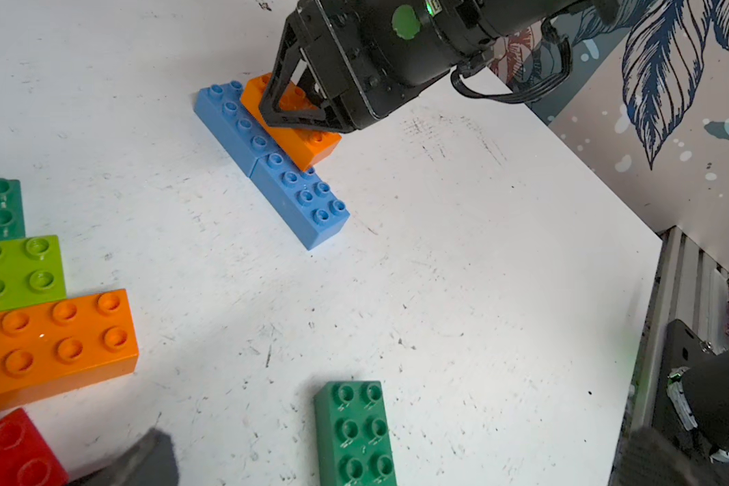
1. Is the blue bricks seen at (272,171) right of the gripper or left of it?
From what I can see, left.
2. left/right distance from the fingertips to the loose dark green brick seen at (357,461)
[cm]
Best guess: 1.8 cm to the left.
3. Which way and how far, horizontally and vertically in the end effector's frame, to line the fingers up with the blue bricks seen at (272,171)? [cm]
You'd move 8.2 cm to the left and 4.0 cm down.
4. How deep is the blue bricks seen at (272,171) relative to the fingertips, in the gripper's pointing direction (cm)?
About 21.4 cm, forward only.
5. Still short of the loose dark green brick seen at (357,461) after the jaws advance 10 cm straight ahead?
No.
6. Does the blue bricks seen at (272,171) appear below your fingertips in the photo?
No.
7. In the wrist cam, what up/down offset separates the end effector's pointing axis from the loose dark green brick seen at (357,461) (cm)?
Shift 11.6 cm down to line up.
